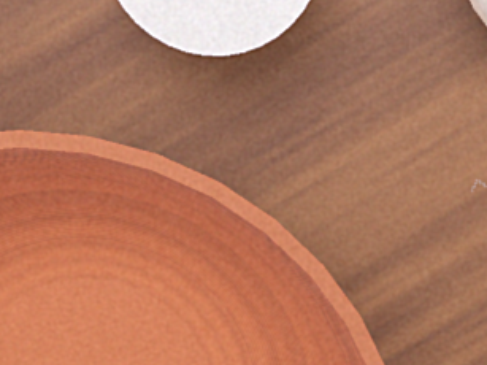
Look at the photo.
**Question:** The spot at (192, 39) — depth?
1: 0.16 m
2: 0.23 m
3: 0.11 m
4: 0.08 m
**Answer:** 2

**Question:** how far away is the spot at (200, 209) from the camera in this shot
1: 0.24 m
2: 0.15 m
**Answer:** 1

**Question:** depth of the spot at (352, 215)
1: 0.07 m
2: 0.04 m
3: 0.26 m
4: 0.14 m
**Answer:** 3

**Question:** How far is the spot at (241, 80) from me, looking through this camera?
1: 0.12 m
2: 0.26 m
**Answer:** 2

